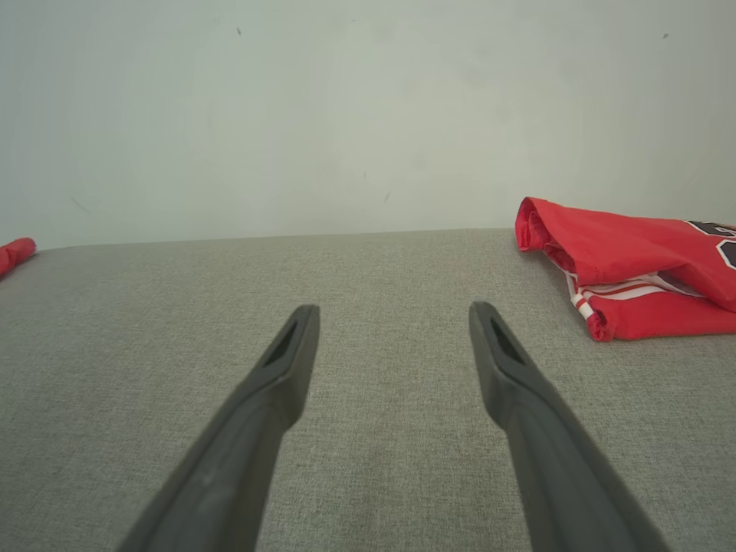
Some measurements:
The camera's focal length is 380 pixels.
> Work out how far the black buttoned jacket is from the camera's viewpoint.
I don't see any black buttoned jacket in this image.
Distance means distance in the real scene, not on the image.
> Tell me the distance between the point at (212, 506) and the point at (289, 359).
3.6 cm
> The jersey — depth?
23.7 cm
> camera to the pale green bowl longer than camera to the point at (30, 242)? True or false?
I can't spot any pale green bowl.
